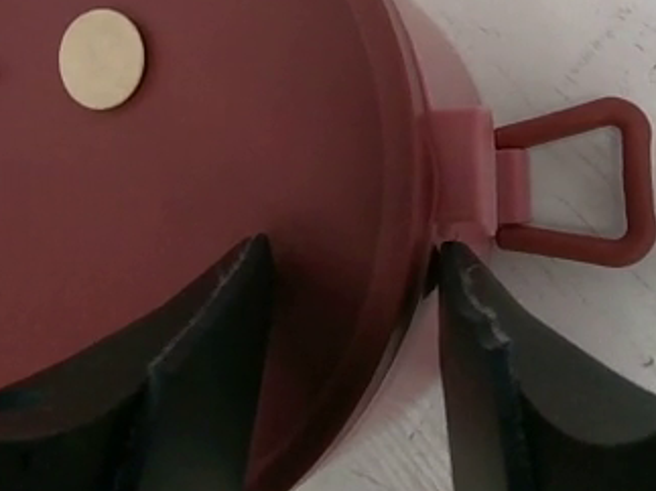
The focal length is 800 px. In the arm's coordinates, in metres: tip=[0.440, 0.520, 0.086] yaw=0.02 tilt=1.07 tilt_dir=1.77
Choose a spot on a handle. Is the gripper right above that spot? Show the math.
Handle: at (571, 183)
Where the gripper would land: (354, 260)
Error right in the picture: about 0.035 m
Error up in the picture: about 0.021 m
Picture right, in the arm's axes = (cos(yaw), sin(yaw)) = (cos(0.02), sin(0.02)) = (1.000, 0.020)
Picture up, in the arm's axes = (-sin(yaw), cos(yaw)) = (-0.020, 1.000)
Move = error right * picture right + error up * picture up = 0.035 * (1.000, 0.020) + 0.021 * (-0.020, 1.000) = (0.035, 0.022) m
Goal = tip + move = (0.440, 0.520) + (0.035, 0.022) = (0.475, 0.542) m
Length of the move = sqrt(0.035^2 + 0.022^2) = 0.041 m
Lined up (within 0.02 m)? 0.041 >= 0.02, so no
